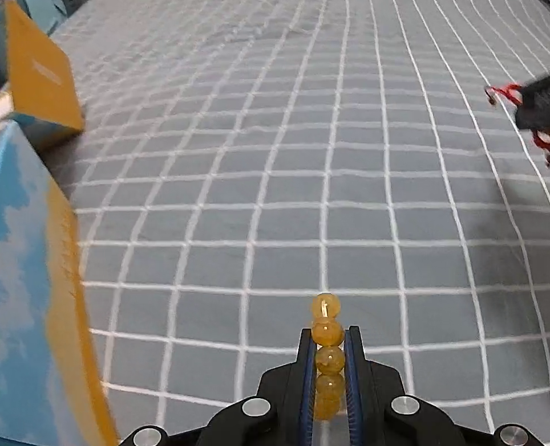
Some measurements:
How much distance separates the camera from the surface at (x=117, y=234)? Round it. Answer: 11 inches
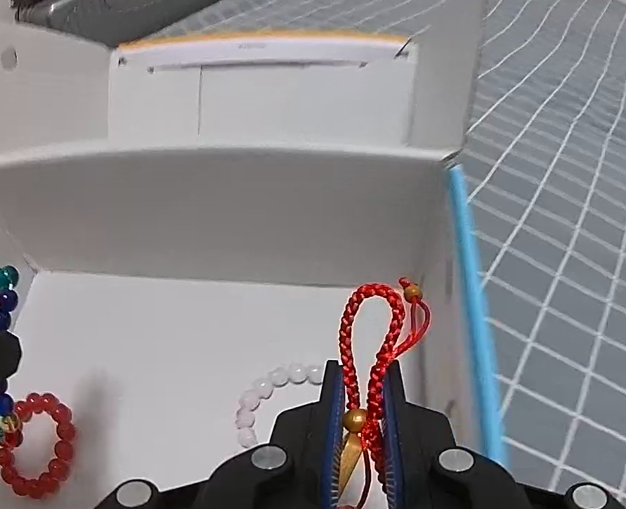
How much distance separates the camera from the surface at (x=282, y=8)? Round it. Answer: 29 inches
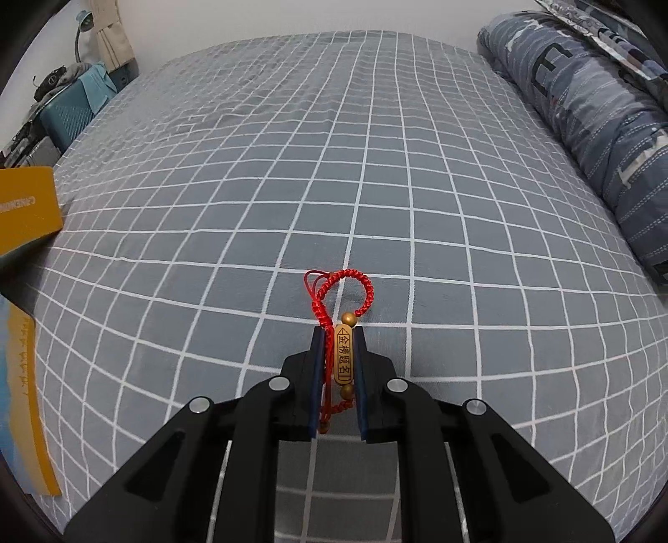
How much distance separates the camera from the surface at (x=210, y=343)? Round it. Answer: 6 inches
